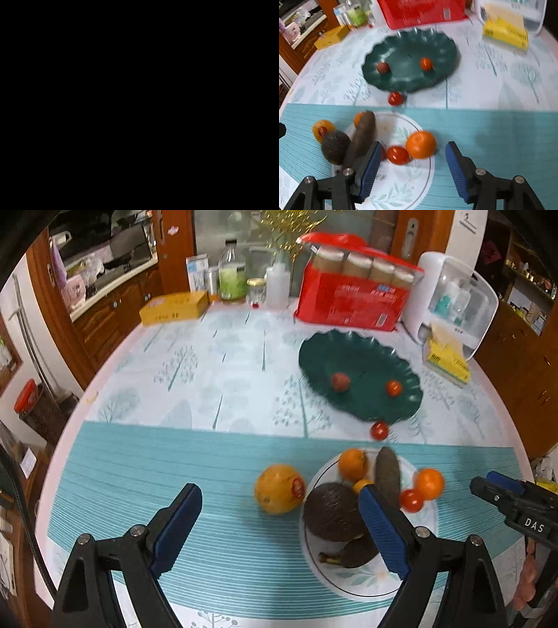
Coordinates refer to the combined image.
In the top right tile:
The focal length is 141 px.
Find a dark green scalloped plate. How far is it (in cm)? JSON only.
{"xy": [436, 45], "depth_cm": 34.8}
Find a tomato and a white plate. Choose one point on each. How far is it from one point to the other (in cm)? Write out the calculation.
Tomato: at (398, 155), depth ≈ 20.5 cm
White plate: at (404, 190), depth ≈ 19.6 cm
Difference across the image ≈ 6.0 cm
Depth difference = 20.5 - 19.6 = 0.9 cm
Straight-line distance = √(difference across the image² + depth difference²) = √(6.0² + 0.9²) = 6.1 cm
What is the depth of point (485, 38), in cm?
32.7
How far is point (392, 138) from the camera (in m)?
0.247
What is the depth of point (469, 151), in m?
0.208
